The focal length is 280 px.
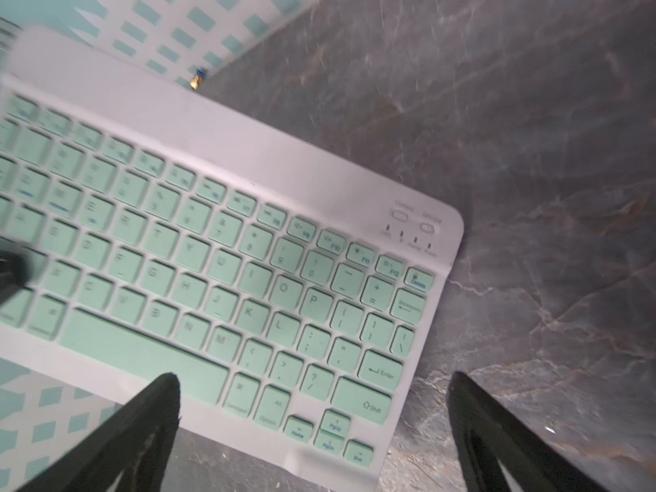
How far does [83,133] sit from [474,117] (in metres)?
0.206

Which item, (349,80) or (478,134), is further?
(349,80)

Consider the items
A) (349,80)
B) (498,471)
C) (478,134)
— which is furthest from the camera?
(349,80)

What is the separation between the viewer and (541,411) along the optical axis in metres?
0.128

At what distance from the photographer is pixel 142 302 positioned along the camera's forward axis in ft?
0.431

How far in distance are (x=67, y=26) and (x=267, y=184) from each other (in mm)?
567

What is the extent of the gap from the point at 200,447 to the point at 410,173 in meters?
0.334

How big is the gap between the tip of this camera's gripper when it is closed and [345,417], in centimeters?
5.6

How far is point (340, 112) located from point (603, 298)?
188 mm

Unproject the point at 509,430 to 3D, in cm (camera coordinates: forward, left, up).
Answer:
(7.1, -4.4, -4.2)

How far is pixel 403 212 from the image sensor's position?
14.6 cm

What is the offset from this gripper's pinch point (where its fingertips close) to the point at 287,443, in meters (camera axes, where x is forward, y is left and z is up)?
(0.041, 0.016, -0.042)

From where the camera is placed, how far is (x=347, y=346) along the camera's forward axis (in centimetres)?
14.2

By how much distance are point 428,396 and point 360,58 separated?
0.224 meters

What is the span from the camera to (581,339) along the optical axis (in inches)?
4.82

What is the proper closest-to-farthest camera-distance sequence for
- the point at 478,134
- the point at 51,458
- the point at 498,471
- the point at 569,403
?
the point at 498,471, the point at 569,403, the point at 478,134, the point at 51,458

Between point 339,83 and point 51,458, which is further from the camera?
point 51,458

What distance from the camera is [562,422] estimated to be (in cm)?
12.4

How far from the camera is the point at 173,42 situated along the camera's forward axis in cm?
42.3

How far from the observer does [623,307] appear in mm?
116

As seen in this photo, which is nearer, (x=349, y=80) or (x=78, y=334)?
(x=78, y=334)

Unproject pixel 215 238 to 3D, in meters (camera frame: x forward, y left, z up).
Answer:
(0.136, 0.057, 0.004)

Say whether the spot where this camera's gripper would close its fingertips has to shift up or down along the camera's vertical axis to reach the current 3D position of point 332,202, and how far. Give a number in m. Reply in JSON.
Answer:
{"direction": "up", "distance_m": 0.070}

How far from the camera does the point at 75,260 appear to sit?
129 millimetres

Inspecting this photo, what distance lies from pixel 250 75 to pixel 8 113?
238 mm

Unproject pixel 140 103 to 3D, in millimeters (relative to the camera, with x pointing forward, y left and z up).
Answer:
(132, 95, 67)

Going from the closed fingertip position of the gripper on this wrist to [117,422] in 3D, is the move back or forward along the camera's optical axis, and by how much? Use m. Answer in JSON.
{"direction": "back", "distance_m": 0.026}
